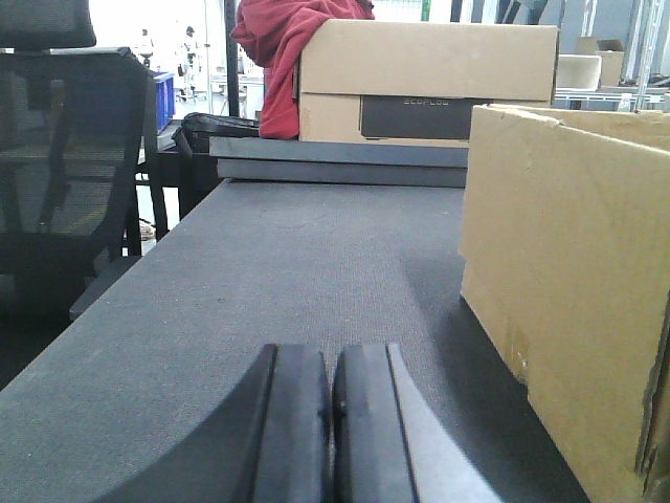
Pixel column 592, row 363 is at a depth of 0.28 meters.
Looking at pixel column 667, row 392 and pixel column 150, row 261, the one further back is pixel column 150, row 261.
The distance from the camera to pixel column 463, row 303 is 0.52 meters.
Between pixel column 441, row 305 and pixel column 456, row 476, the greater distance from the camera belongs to pixel column 441, row 305.
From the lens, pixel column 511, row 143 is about 0.38 meters away.
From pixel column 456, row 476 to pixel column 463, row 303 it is 0.47 meters.
